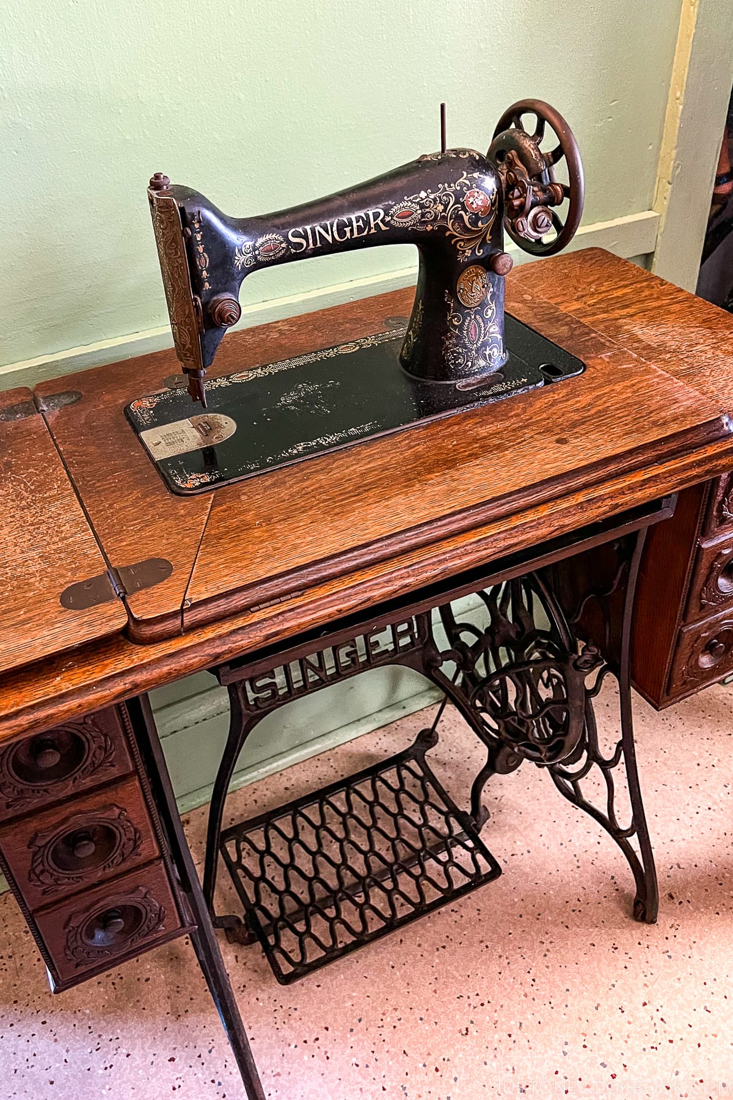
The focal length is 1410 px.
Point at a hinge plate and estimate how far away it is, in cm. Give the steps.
Position in the image: (115, 584)
Endpoints: (60, 602), (171, 566)
Apparent size = sqrt((171 - 60)**2 + (602 - 566)**2) = 117 px
Physical size ~ 7.9 cm
Distance = focal length * physical size / apparent size = 1410 * 7.9 / 117 = 95.2 cm
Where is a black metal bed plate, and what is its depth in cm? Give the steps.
Position in the image: (320, 407)
Endpoints: (145, 443), (580, 361)
Apparent size = sqrt((580 - 145)**2 + (443 - 361)**2) = 443 px
Physical size ~ 34.6 cm
Distance = focal length * physical size / apparent size = 1410 * 34.6 / 443 = 110.1 cm
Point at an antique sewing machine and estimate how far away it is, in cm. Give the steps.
Position in the image: (391, 364)
Endpoints: (134, 427), (583, 186)
Apparent size = sqrt((583 - 134)**2 + (427 - 186)**2) = 510 px
Physical size ~ 38.5 cm
Distance = focal length * physical size / apparent size = 1410 * 38.5 / 510 = 106.4 cm
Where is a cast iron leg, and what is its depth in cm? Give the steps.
Position in the image: (609, 764)
Endpoints: (639, 533), (639, 918)
Apparent size = 918 - 533 = 385 px
Physical size ~ 36.4 cm
Distance = focal length * physical size / apparent size = 1410 * 36.4 / 385 = 133.3 cm
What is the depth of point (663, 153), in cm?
144.6
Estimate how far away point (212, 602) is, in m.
0.944
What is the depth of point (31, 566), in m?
0.970
